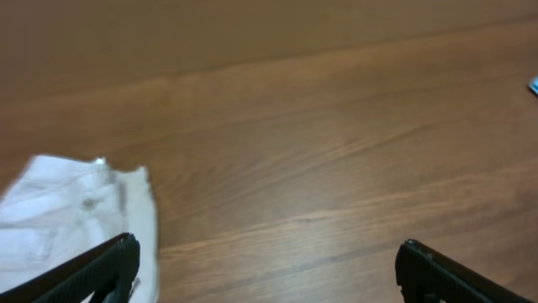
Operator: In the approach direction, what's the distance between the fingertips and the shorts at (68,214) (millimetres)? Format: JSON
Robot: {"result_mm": 234}
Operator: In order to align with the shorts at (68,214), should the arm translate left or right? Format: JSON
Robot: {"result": "left"}
